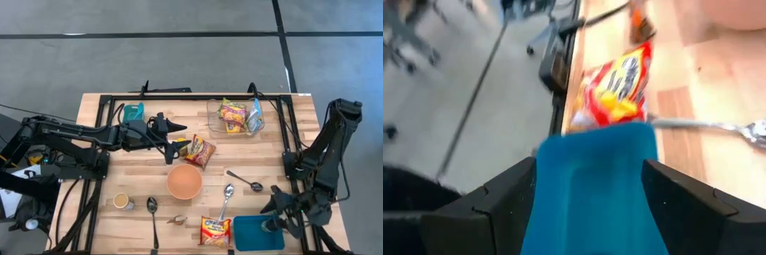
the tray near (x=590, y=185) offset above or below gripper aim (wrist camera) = Down 4.3 in.
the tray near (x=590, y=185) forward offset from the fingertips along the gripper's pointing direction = 5.7 in.
